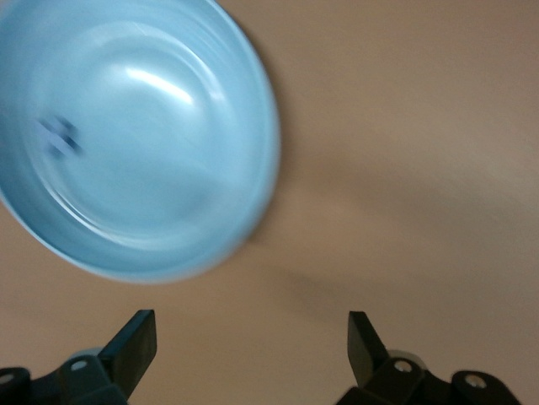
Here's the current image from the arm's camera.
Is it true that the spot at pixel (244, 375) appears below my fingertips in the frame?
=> yes
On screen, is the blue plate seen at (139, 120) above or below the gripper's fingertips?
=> above
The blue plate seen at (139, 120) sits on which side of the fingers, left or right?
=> left
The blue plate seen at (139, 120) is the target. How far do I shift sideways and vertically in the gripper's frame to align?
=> left by 8.1 centimetres and up by 11.6 centimetres
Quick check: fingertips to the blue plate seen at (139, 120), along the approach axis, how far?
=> 6.9 centimetres
